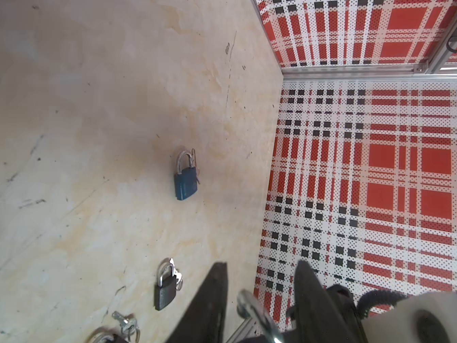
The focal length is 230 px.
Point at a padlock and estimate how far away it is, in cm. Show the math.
Pixel: (186, 179)
Edge pixels: (183, 151), (187, 197)
Size in pixels = sqrt((187 - 183)^2 + (197 - 151)^2) = 46 px
Real size ≈ 6.2 cm
Depth = focal length * real size / size in pixels = 230 * 6.2 / 46 = 31.0 cm
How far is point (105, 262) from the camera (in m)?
0.233
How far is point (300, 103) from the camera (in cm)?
82.8
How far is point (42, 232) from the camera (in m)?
0.181
